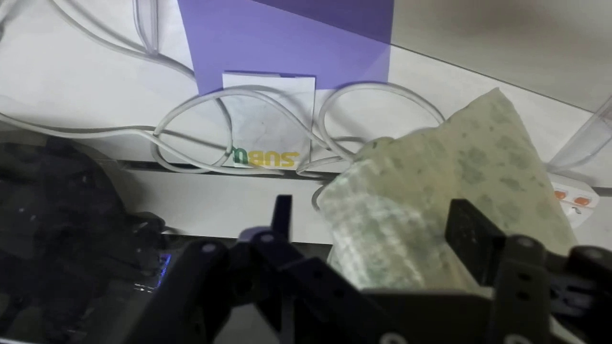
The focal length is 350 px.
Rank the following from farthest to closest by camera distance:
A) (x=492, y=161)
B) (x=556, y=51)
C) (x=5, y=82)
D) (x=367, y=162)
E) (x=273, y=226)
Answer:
1. (x=5, y=82)
2. (x=556, y=51)
3. (x=492, y=161)
4. (x=367, y=162)
5. (x=273, y=226)

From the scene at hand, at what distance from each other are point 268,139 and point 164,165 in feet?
0.601

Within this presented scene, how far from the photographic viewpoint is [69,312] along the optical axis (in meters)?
0.617

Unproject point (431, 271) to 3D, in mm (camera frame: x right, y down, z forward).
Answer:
(54, 43, 154)

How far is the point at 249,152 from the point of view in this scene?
0.549 metres

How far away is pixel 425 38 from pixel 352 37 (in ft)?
0.294

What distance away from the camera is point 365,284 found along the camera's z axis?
0.515 ft

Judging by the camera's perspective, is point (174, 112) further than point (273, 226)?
Yes

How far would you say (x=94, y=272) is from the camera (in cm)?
61.6

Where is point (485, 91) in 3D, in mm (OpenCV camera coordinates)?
(237, -110, 468)

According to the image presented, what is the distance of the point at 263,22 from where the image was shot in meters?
0.431

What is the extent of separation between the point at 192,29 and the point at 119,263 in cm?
44.3

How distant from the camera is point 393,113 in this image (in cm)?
49.6

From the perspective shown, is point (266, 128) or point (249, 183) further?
point (249, 183)

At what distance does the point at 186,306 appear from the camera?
8.7 cm

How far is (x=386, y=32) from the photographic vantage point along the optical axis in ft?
1.412

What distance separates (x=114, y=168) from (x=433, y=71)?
52.2cm

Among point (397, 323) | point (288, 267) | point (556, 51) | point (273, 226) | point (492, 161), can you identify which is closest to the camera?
point (397, 323)

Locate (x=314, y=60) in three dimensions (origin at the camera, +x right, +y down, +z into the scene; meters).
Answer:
(0.009, -0.147, 0.456)

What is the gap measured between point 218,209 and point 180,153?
135 mm

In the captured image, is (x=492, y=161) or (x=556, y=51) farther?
(x=556, y=51)

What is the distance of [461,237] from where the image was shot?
15.3 cm

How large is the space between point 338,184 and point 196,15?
0.353m
